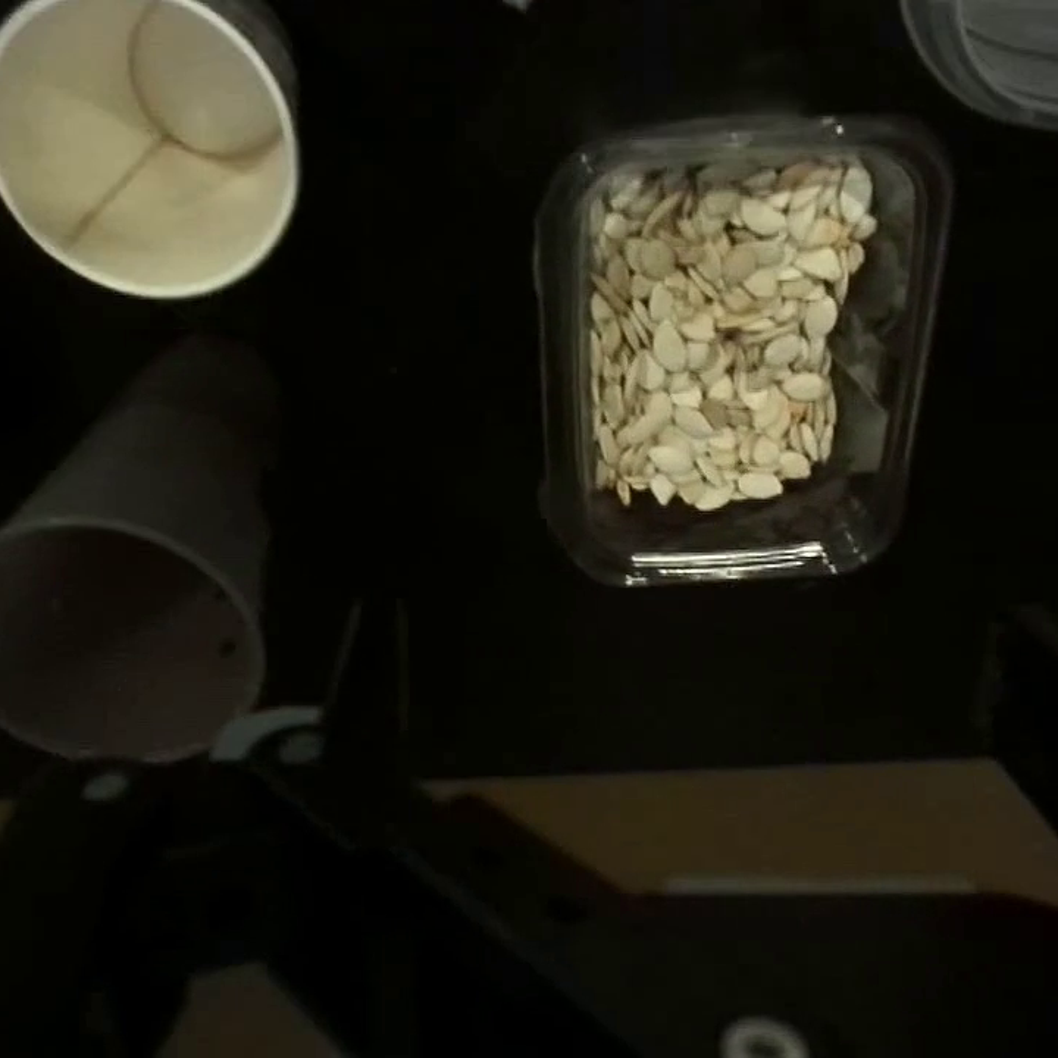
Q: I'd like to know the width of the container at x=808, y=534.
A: roughly 13.9 centimetres
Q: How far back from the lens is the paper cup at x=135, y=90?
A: roughly 39.2 centimetres
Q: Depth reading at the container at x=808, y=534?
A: roughly 45.4 centimetres
